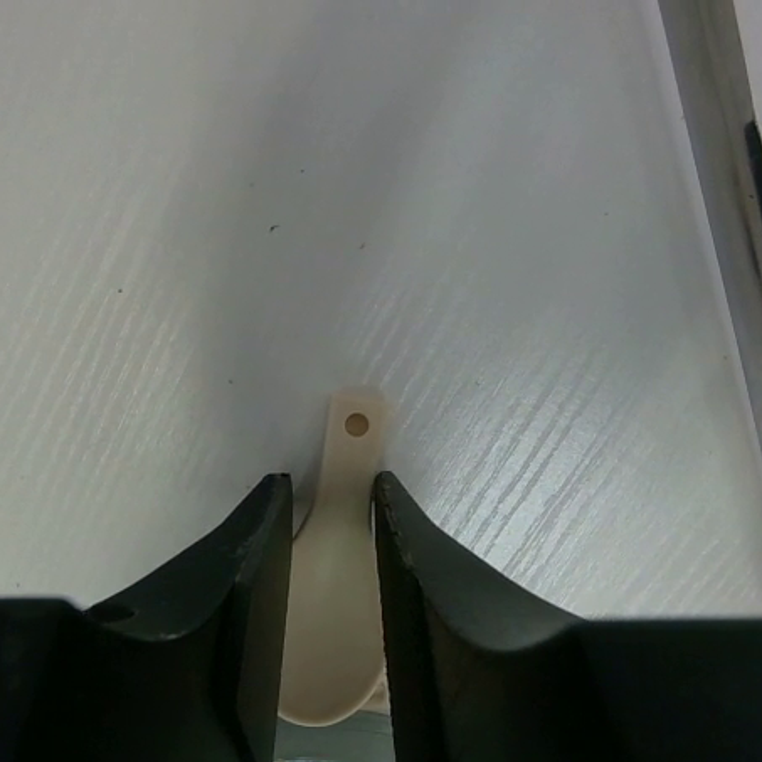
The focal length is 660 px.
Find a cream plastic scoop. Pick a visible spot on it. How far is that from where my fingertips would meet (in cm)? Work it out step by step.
Where the fingertips would meet: at (329, 489), depth ≈ 14.9 cm
Cream plastic scoop: at (333, 651), depth ≈ 15.0 cm
Forward = object depth − fingertip depth = 15.0 − 14.9 = 0.1 cm
Right of the fingertips ≈ 0.1 cm
Down from the fingertips ≈ 3.7 cm
Total distance = √(forward² + right² + down²) = √(0.1² + 0.1² + 3.7²) = 3.7 cm
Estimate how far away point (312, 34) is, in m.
0.123
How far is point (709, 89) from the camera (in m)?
0.124
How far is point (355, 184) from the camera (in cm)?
13.1
